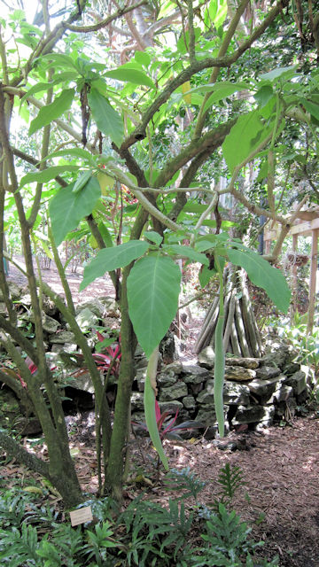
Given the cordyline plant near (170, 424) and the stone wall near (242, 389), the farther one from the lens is the stone wall.
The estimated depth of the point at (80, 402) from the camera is 12.5 ft.
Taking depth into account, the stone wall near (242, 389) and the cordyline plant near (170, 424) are 4.4 ft apart.
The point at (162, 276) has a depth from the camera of 3.7 ft.
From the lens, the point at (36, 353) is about 7.1 ft away.
